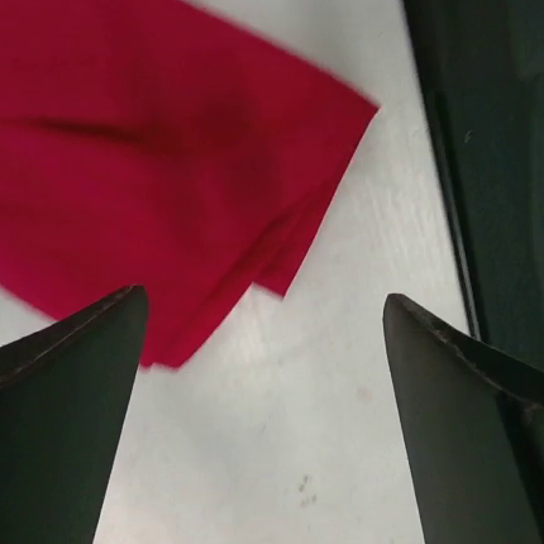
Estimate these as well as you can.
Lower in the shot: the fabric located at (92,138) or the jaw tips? The jaw tips are lower in the shot.
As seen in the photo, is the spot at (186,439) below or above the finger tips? In the photo, the spot at (186,439) is below the finger tips.
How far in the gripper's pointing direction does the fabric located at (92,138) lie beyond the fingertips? Ignoring sideways offset, the fabric located at (92,138) is ahead of the fingertips along the gripper's pointing direction by 111 millimetres.
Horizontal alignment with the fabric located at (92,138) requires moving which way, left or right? With the gripper as reference, the fabric located at (92,138) sits to the left.
